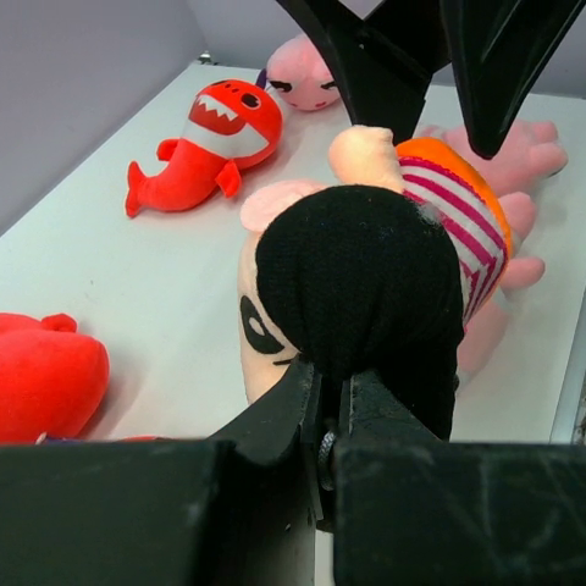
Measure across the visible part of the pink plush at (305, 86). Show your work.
Physical span ≈ 9.0 cm
Edges: (280, 48), (320, 108)
Span in the image = √((320 - 280)² + (108 - 48)²) = 72 px
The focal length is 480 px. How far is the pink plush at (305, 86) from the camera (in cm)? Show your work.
Distance = focal length × physical span / span in the image = 480 × 9.0 / 72 = 60.0 cm
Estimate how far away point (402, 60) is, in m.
0.26
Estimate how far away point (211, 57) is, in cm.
87.1
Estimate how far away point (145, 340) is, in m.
0.48
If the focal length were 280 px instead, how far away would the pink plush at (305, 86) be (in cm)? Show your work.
Distance = focal length × physical span / span in the image = 280 × 9.0 / 72 = 35.0 cm
